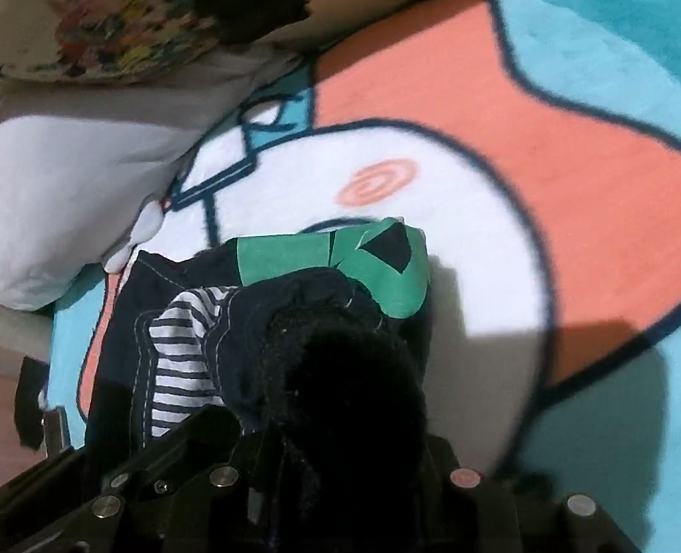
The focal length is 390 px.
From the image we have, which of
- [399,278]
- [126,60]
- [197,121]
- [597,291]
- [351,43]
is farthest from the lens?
[197,121]

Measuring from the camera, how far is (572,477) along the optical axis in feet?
0.388

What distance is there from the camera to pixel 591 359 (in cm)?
13.0

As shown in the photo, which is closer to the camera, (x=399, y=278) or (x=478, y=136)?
(x=399, y=278)

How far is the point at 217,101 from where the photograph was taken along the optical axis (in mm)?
279

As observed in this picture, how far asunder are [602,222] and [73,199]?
1.160ft

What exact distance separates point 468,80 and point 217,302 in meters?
0.175

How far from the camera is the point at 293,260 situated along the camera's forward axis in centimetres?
15.8

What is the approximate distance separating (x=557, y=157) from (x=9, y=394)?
2010mm

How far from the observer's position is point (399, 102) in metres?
0.210

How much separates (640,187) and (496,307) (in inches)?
3.54

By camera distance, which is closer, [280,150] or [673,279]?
[673,279]

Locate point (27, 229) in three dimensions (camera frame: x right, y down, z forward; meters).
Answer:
(-0.274, -0.046, 0.261)

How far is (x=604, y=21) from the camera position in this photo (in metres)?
0.153

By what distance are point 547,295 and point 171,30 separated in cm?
24.8

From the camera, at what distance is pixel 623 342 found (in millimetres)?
124

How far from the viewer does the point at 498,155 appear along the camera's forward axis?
0.573 feet

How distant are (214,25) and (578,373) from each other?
26.4 cm

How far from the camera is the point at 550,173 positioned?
6.28 inches

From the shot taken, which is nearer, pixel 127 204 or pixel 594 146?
pixel 594 146

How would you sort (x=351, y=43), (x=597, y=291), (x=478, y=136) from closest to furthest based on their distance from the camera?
(x=597, y=291) < (x=478, y=136) < (x=351, y=43)

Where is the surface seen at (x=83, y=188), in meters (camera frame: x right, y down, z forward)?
(-0.205, -0.074, 0.261)

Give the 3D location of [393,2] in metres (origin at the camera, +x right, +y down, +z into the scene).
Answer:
(0.037, -0.194, 0.225)
